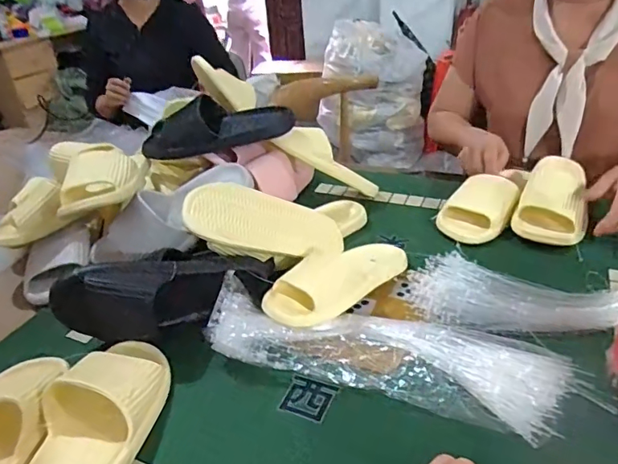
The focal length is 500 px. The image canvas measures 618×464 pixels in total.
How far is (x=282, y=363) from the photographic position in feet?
1.939

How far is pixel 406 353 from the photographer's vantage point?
0.575 metres

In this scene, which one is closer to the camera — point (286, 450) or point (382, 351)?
point (286, 450)

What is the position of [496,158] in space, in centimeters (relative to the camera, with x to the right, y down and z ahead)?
(33.4, -13.1, 90.5)

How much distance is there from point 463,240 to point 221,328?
1.442 ft

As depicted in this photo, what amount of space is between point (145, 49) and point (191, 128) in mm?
982

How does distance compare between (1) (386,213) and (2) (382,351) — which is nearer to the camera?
(2) (382,351)

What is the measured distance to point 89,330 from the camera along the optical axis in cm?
64.6

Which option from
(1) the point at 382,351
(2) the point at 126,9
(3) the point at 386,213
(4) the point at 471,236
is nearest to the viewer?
(1) the point at 382,351

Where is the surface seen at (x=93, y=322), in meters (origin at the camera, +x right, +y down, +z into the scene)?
(-0.280, 0.118, 0.640)

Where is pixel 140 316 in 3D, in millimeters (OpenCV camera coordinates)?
(-213, 107, 624)

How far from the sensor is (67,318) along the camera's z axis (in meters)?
0.651

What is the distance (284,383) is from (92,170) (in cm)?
51.8

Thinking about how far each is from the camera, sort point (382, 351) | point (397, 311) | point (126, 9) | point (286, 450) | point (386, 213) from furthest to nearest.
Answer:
point (126, 9), point (386, 213), point (397, 311), point (382, 351), point (286, 450)

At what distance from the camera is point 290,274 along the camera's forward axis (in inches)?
27.70

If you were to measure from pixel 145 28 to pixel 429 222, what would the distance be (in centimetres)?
124.7

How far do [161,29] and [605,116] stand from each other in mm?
1363

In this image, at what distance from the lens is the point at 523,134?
1.010 meters

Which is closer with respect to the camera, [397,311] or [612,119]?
[397,311]

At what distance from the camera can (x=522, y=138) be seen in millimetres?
1012

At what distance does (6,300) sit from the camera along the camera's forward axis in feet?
2.757

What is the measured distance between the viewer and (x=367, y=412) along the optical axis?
1.763ft

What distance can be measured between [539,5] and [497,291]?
619mm
